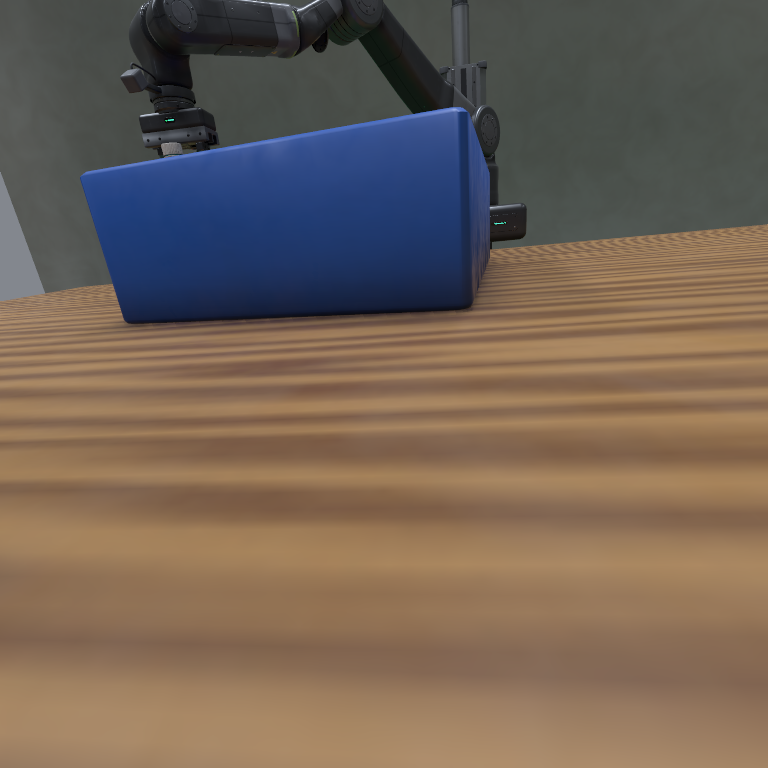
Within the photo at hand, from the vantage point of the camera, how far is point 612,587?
3.04 inches

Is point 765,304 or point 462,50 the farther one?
point 462,50

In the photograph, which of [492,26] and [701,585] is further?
[492,26]

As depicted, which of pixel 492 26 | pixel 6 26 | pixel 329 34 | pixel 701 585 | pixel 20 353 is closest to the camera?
pixel 701 585

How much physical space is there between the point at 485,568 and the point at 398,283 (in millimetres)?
277

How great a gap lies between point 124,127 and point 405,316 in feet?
19.701

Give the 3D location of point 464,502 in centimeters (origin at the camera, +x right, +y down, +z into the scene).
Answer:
(2.0, 3.0, 10.5)

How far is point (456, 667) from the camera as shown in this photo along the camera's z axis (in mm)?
66

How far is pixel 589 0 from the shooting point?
3933 millimetres

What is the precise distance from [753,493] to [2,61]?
7185 mm

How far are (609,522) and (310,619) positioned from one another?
0.220 feet

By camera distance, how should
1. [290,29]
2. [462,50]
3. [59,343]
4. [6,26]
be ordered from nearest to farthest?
1. [59,343]
2. [290,29]
3. [462,50]
4. [6,26]

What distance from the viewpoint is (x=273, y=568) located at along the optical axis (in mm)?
90

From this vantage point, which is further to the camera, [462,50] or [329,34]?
[462,50]

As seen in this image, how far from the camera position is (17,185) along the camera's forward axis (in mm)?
5068

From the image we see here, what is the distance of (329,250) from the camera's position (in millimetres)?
340

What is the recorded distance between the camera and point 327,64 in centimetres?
431.8

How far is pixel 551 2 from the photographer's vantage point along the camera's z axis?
396.6cm

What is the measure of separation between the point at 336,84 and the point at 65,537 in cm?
533.3

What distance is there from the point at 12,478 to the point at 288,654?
12.8cm

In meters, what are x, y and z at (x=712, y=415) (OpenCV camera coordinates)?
(0.106, 0.010, 0.134)

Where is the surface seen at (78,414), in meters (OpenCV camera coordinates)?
(-0.140, 0.014, 0.191)

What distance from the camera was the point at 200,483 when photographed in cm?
12.5
